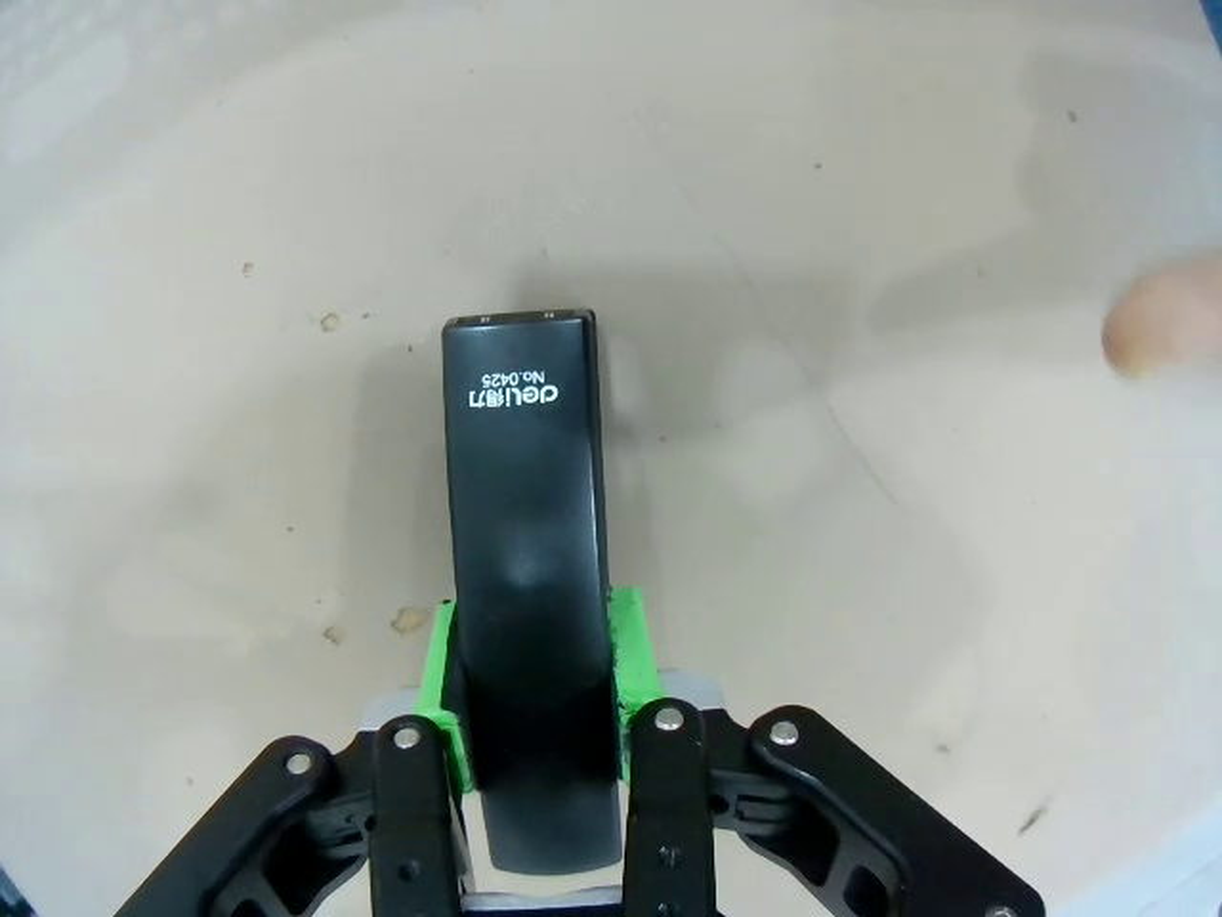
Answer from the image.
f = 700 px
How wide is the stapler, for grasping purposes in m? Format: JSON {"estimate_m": 0.029}
